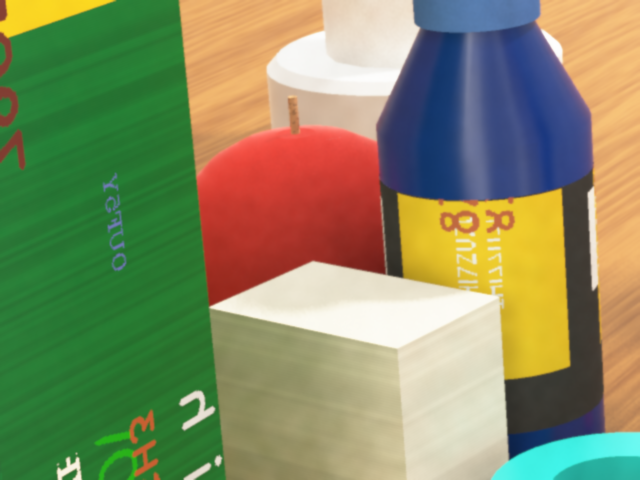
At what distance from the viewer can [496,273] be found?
0.543 m

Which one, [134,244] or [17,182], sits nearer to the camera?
[17,182]

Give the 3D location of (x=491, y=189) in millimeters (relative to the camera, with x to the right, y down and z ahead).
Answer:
(40, -12, 537)

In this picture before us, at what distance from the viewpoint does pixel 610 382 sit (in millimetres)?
623

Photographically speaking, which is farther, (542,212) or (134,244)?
(542,212)

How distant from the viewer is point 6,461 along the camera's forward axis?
1.255 feet

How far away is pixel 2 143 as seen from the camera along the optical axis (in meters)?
0.373

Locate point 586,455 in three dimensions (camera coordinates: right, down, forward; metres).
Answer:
(0.061, 0.049, 0.530)

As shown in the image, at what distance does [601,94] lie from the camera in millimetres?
912

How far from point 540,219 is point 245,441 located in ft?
0.283

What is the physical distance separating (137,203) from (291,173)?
208 millimetres

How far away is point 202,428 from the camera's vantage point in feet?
1.404

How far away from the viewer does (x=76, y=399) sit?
1.300 feet

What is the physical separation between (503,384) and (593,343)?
3.5 cm

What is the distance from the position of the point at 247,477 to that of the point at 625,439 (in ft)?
0.291

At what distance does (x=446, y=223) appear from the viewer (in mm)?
542

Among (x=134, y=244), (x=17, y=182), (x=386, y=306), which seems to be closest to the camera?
(x=17, y=182)

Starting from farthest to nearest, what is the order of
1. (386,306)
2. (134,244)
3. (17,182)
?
(386,306) → (134,244) → (17,182)

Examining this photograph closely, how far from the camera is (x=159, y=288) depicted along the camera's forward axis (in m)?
0.412

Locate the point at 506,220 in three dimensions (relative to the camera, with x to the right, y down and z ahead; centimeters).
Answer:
(4.3, -0.5, 53.9)

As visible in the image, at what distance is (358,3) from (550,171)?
0.986 ft

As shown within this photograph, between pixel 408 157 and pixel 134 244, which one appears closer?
pixel 134 244

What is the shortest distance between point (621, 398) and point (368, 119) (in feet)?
0.756
